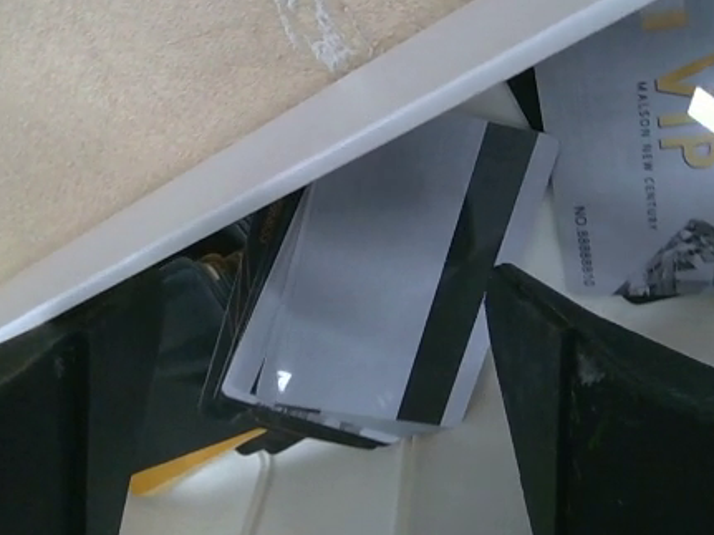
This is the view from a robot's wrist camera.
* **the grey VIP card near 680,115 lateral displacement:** Right: 8 cm
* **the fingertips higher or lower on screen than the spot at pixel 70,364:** Higher
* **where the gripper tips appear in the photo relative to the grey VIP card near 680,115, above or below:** Below
